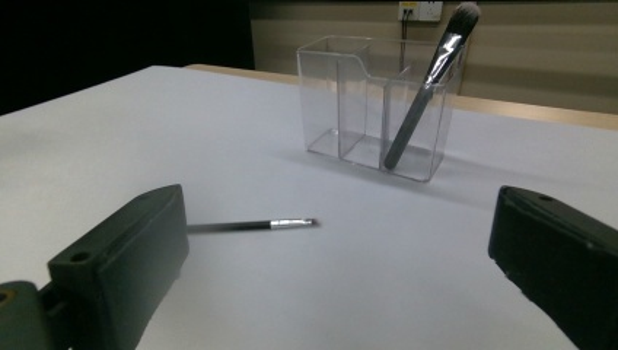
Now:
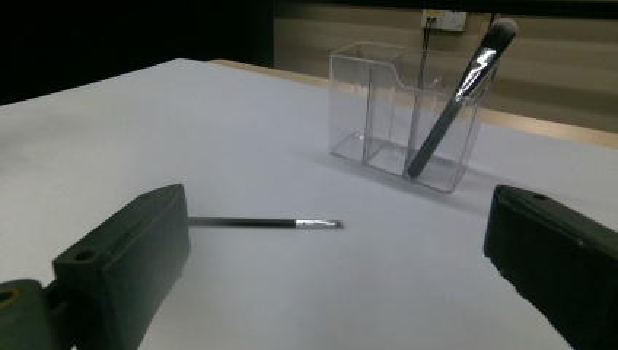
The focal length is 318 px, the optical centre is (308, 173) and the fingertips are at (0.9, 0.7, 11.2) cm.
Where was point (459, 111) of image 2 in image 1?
[431, 99]
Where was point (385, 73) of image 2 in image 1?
[352, 66]
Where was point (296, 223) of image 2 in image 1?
[271, 224]
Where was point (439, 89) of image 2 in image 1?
[409, 78]
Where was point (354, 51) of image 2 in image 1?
[323, 46]
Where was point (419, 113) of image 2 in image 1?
[389, 103]
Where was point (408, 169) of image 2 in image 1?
[384, 162]
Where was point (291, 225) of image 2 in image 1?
[268, 226]
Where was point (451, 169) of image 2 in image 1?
[426, 159]
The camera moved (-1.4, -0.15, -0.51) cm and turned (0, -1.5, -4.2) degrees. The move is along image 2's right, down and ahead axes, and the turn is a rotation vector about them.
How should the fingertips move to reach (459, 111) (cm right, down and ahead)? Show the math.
Same point in image 1: (431, 99)
Lens distortion: small, but the point shifts too little to triangulate reliably
Depth ≈ 23.2 cm
Right of the camera = (x - centre x) * depth / focal length = (459 - 308) * 23.2 / 318 = 11.0 cm
Down from the camera = (y - centre y) * depth / focal length = (111 - 173) * 23.2 / 318 = -4.5 cm
Offset = (right, down, depth) - fingertips = (11.0, -4.5, 23.2) - (0.9, 0.7, 11.2) = (10.1, -5.2, 12.0) cm
Between the fingers? no
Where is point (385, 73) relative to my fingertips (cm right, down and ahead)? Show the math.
Same point in image 1: (352, 66)
Lens distortion: small
Without the rotation = (352, 66) rotated by (0, 1.5, 4.2) degrees = (368, 69)
Shift in x = 368 - 385 = -17 px
Pixels from centre = 368 - 308 = 60 px
Depth = (focal length * move right - pixels from centre * move ahead) / shift = (318 * (-1.4) - 60 * (-0.51)) / (-17) = (-445.2 - (-30.6)) / (-17) = -414.6 / (-17) = 24.4 cm
Right of the camera = (x - centre x) * depth / focal length = (385 - 308) * 24.4 / 318 = 5.9 cm
Down from the camera = (y - centre y) * depth / focal length = (73 - 173) * 24.4 / 318 = -7.7 cm
Offset = (right, down, depth) - fingertips = (5.9, -7.7, 24.4) - (0.9, 0.7, 11.2) = (5.0, -8.4, 13.2) cm
Between the fingers? no
